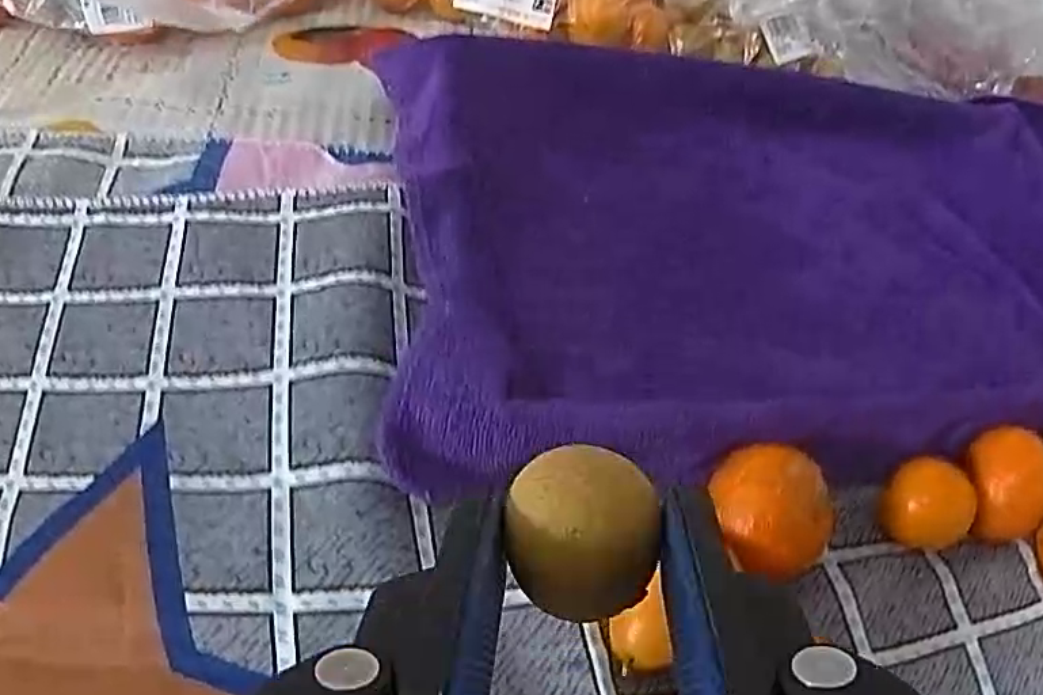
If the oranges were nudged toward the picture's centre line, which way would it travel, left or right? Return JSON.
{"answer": "left"}
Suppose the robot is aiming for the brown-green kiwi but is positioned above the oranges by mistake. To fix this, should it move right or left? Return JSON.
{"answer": "left"}
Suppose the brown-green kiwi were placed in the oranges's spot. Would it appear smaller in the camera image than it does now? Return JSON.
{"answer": "yes"}
